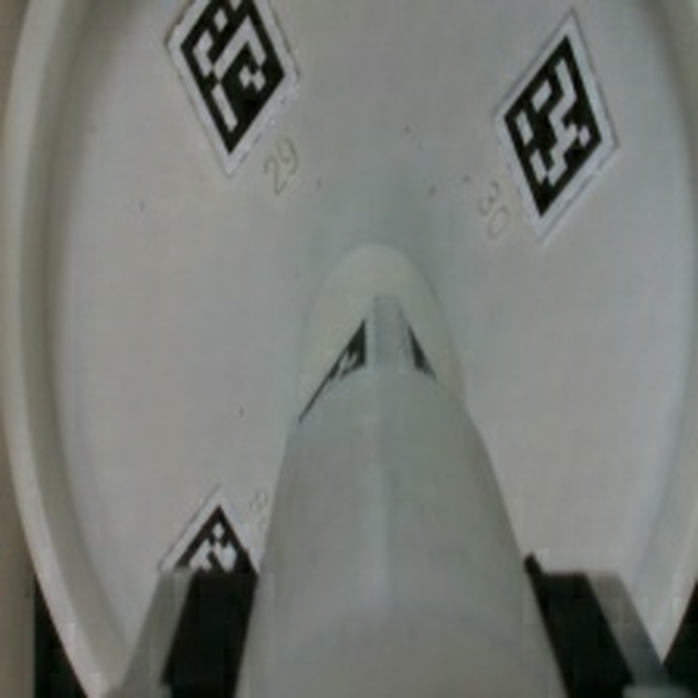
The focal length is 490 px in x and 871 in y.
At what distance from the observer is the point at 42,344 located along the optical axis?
0.463 feet

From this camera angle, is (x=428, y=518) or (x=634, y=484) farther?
(x=634, y=484)

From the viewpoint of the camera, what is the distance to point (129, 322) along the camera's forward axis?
0.145 meters

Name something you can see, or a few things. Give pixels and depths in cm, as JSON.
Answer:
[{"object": "leg", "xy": [397, 468], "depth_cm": 7.3}, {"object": "disc", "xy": [126, 344], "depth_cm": 14.6}]

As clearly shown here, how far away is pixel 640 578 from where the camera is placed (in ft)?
0.527

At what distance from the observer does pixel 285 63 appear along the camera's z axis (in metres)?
0.135

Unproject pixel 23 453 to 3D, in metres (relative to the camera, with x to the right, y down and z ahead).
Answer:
(-0.092, 0.017, 0.137)

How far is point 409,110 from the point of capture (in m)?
0.138

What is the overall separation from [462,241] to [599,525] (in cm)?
7.0

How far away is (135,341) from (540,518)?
0.129 m

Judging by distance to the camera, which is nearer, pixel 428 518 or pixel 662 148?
pixel 428 518

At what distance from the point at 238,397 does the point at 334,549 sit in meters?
0.090

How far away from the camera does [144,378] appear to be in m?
0.148

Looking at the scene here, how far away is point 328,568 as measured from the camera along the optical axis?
0.065 metres

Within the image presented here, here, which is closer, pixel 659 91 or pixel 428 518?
pixel 428 518

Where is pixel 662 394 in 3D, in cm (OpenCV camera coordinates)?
(9.4, 0.9, 15.1)

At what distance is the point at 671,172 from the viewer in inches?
5.55
